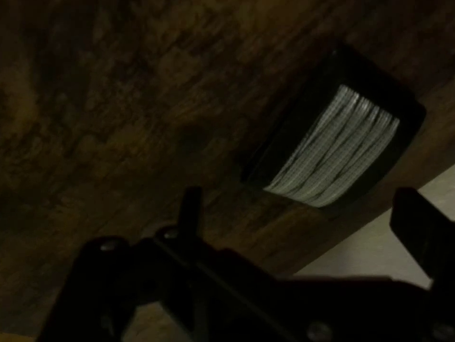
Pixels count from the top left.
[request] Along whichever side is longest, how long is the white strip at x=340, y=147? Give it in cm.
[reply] It comes to about 8.9 centimetres.
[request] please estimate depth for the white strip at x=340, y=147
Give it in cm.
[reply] Roughly 24.3 centimetres from the viewpoint.
